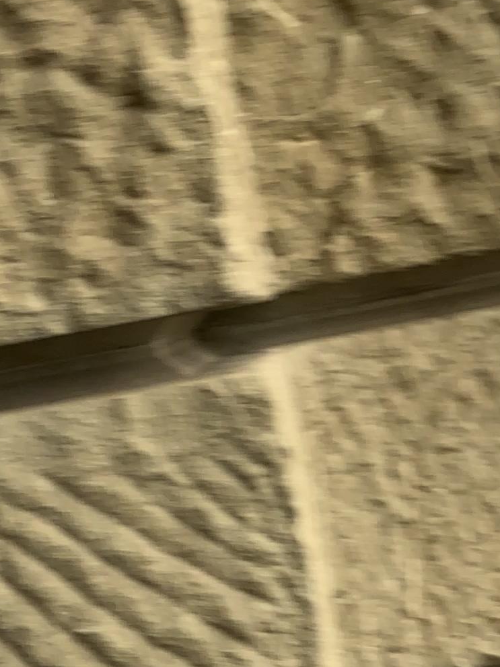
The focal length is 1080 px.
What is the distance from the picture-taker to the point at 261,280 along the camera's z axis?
115cm

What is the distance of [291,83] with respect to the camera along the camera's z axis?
1.35m

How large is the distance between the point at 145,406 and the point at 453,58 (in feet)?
2.06

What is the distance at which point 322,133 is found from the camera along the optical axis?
1350 millimetres

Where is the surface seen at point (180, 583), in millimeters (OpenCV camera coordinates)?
(-64, 232, 1010)

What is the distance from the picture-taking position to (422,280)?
1432mm

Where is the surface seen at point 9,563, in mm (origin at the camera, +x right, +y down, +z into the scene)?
(-224, 213, 1019)

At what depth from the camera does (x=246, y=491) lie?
1.00 meters

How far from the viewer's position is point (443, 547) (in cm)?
136

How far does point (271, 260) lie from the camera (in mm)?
1251

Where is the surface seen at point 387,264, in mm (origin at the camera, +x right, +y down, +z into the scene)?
(172, -86, 1344)

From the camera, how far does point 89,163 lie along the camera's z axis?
100 cm

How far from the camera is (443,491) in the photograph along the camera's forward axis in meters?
1.36
